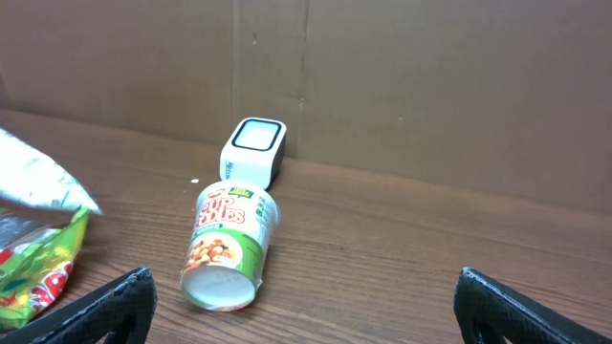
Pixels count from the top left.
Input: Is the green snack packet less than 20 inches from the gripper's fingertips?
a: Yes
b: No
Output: a
